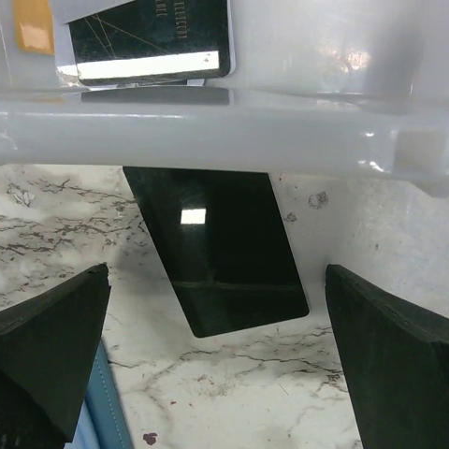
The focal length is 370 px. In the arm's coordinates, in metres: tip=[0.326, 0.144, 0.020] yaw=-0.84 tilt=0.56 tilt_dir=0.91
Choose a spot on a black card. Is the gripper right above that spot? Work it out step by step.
Black card: pixel (140, 41)
Where the gripper would land: (218, 268)
Offset right in the image ≈ -0.022 m
Offset up in the image ≈ 0.087 m
Image right, in the arm's axes = (cos(yaw), sin(yaw)) = (cos(-0.84), sin(-0.84)) = (0.667, -0.745)
Image up, in the arm's axes = (-sin(yaw), cos(yaw)) = (0.745, 0.667)
Move = offset right × image right + offset up × image up = -0.022 × (0.667, -0.745) + 0.087 × (0.745, 0.667) = (0.050, 0.074) m
Goal = tip + move = (0.326, 0.144) + (0.050, 0.074) = (0.376, 0.218) m
Length of the move = √(0.050² + 0.074²) = 0.089 m
Lined up (within 0.02 m)? 0.089 ≥ 0.02, so no
